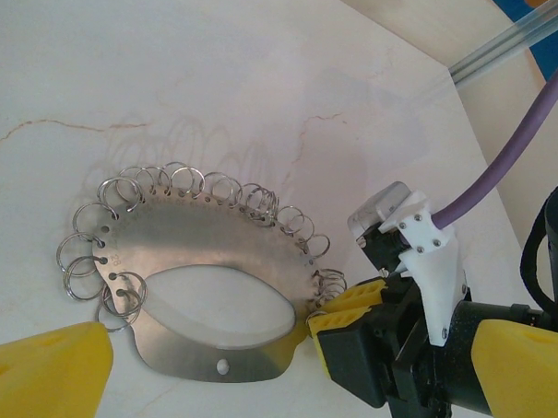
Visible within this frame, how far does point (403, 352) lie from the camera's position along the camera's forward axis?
0.179 m

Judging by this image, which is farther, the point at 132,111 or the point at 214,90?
the point at 214,90

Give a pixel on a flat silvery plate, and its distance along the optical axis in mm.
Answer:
(188, 243), 236 mm

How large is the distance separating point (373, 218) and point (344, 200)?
0.173m

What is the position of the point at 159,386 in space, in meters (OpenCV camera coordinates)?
(-0.064, 0.095, 0.195)

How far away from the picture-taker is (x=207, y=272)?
236 mm

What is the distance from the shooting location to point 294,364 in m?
0.252

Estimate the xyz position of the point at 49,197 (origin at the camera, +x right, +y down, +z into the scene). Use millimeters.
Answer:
(-124, -6, 196)

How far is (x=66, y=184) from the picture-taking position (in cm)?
20.4

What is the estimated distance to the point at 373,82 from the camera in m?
0.491

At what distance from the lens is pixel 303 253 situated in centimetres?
29.3

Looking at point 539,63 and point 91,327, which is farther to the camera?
point 539,63

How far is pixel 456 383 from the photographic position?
0.591 feet

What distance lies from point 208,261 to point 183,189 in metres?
0.052

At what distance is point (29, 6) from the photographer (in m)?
0.227

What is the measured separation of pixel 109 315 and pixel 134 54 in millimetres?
183

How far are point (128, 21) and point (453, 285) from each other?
0.286 meters

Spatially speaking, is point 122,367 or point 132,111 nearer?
point 122,367
